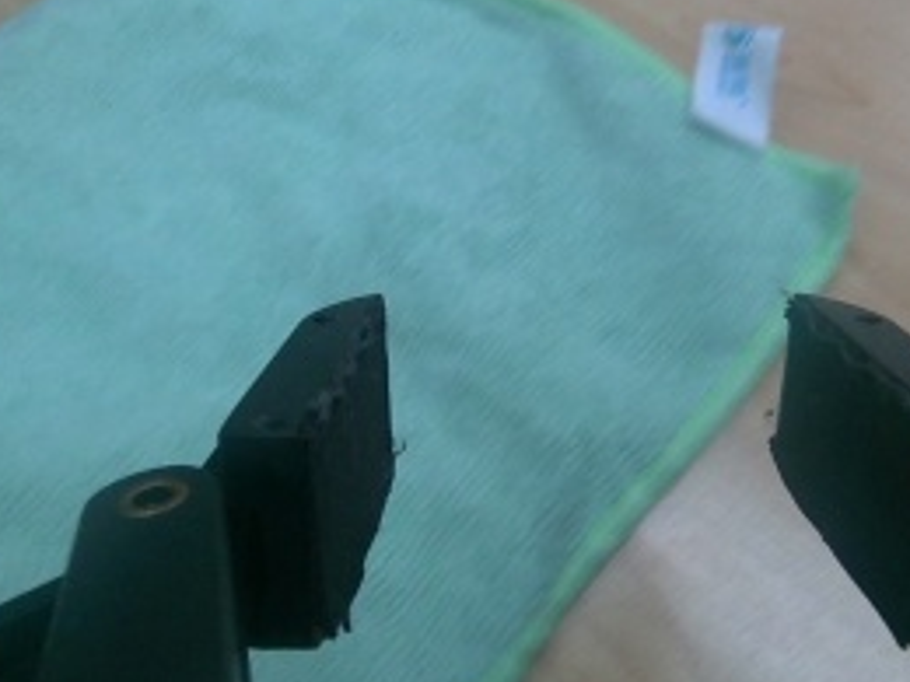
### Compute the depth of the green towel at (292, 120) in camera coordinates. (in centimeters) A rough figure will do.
It's about 22 cm away.

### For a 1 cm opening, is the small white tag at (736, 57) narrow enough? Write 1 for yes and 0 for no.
0

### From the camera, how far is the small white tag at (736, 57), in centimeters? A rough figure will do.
Maybe 23 cm.

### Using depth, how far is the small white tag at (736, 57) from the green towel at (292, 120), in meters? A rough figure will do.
Best guess: 0.13 m.

